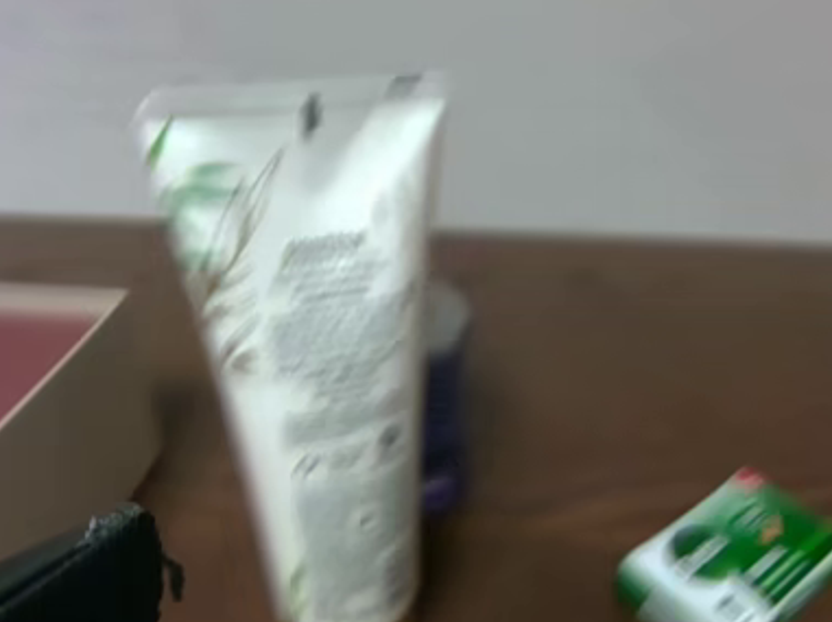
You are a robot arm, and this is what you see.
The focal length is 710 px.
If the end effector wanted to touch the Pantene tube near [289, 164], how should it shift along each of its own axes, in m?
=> 0.052 meters to the left, 0.031 meters up and 0.104 meters forward
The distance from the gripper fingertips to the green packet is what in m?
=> 0.216 meters
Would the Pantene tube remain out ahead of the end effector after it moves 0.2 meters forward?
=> No
